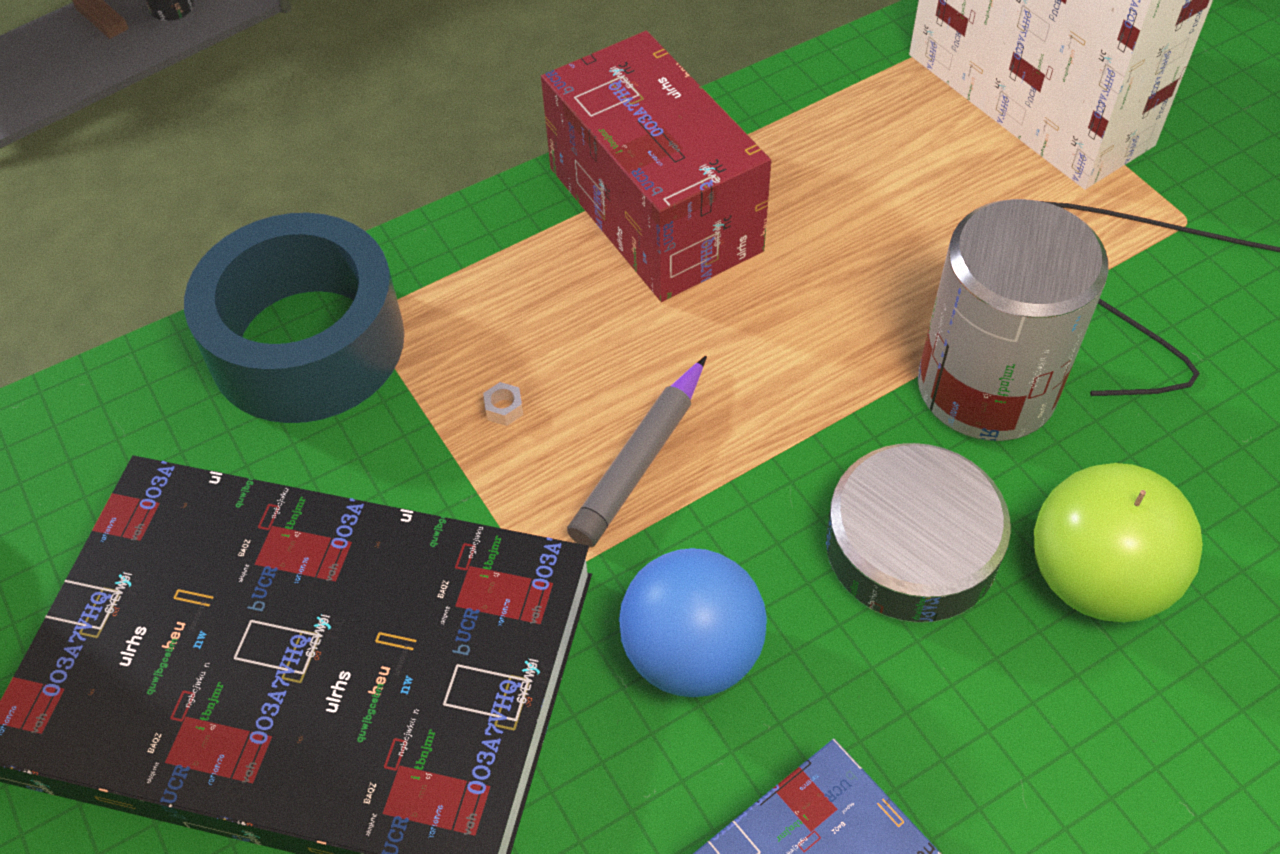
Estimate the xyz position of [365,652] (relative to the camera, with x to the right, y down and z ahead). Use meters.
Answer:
(-0.125, 0.103, 0.615)

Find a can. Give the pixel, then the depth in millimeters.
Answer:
(1010, 317), 622 millimeters

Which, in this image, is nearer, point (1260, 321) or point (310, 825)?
point (310, 825)

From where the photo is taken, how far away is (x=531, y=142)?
6.964ft

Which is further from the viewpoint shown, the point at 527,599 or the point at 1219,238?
the point at 1219,238

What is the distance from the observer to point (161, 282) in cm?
197.4

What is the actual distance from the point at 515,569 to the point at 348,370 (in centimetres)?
15.1

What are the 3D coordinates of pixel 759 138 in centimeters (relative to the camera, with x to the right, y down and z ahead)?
(7.4, -17.9, 83.8)

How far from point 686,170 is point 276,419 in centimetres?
25.6

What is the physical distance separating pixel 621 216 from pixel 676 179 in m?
0.052

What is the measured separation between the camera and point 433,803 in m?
0.574

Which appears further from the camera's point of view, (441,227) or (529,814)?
(441,227)

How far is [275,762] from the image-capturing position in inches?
23.07

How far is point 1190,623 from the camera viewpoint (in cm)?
64.5

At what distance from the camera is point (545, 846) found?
591mm

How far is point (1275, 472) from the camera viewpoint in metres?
0.692

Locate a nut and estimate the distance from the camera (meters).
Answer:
(500, 395), 0.725 meters

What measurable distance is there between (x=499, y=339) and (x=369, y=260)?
0.083 meters

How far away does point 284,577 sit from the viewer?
2.092 feet
